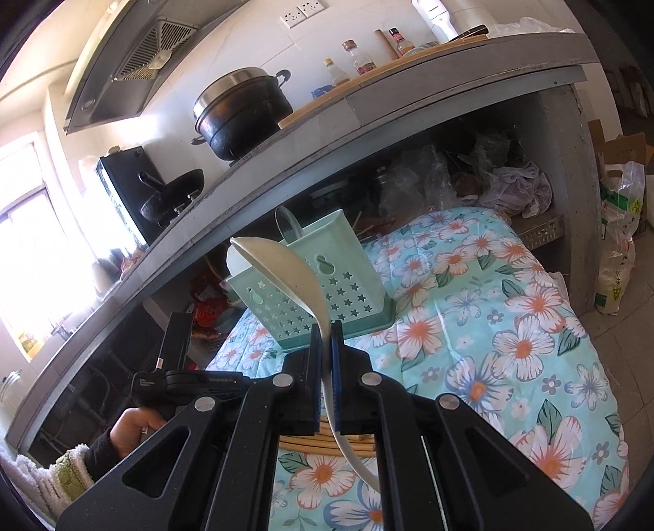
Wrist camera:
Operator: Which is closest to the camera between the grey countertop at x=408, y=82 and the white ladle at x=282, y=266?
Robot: the white ladle
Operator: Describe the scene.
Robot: A tilted view of a kitchen shows a black gripper holding a pale, long-handled utensil in front of a flowery cloth. A grey counter with open storage underneath runs across the picture, with a dark pot and some bottles on top. A bright window is on the left, and a hand reaches in at the lower left.
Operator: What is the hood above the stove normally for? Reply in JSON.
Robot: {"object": "range hood", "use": "drawing away smoke, steam and cooking smells"}
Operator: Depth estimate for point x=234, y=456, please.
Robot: 0.046 m
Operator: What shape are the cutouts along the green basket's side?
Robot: Many of them are star-shaped.
